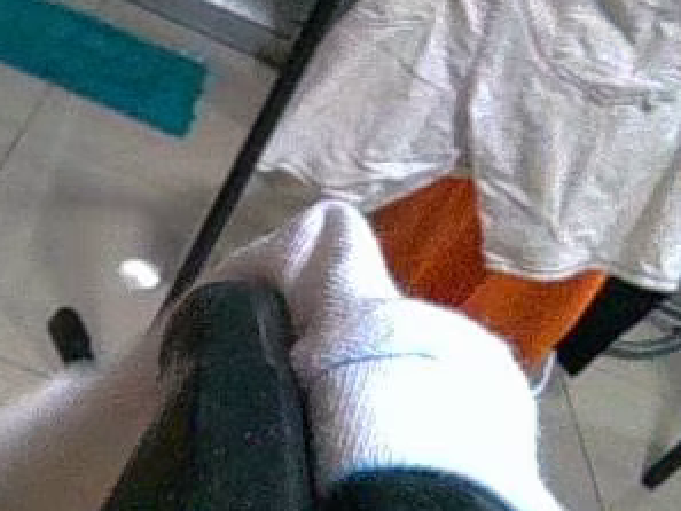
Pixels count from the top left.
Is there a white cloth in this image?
yep
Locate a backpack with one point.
not in this picture
